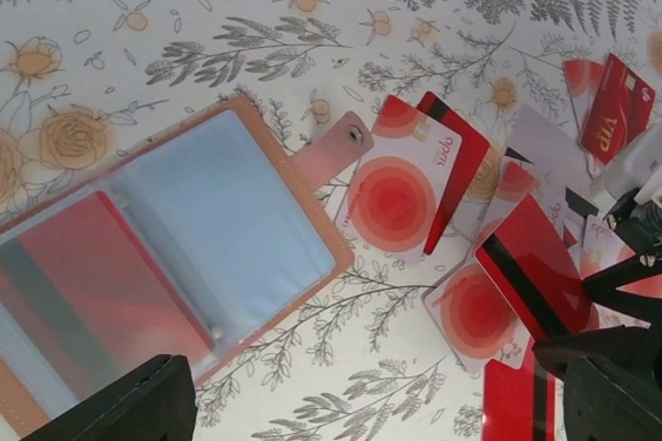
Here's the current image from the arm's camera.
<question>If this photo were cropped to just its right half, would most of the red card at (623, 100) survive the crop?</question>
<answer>yes</answer>
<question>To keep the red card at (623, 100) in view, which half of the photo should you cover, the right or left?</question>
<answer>left</answer>
